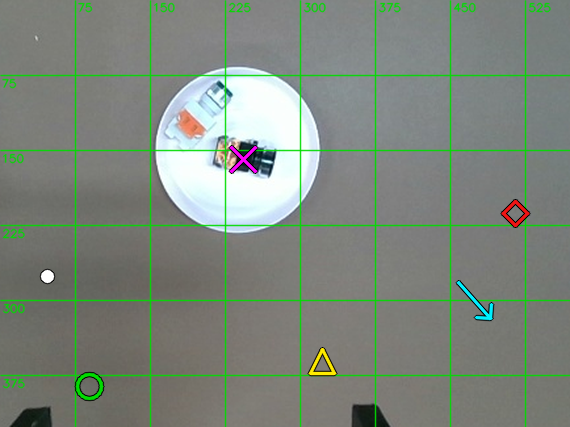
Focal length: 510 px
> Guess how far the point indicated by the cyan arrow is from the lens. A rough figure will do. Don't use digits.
Sixty-five centimetres.
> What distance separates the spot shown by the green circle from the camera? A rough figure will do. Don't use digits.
Sixty-one centimetres.
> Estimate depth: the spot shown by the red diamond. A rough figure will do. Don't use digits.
Sixty-three centimetres.
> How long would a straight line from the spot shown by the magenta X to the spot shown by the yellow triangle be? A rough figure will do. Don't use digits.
Twenty-seven centimetres.
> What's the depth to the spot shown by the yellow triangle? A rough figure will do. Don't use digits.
Sixty-three centimetres.
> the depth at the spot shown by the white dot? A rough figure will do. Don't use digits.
Fifty-nine centimetres.
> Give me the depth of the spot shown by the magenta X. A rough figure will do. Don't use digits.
Fifty-six centimetres.
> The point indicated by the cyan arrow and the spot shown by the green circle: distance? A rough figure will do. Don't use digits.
Fifty-one centimetres.
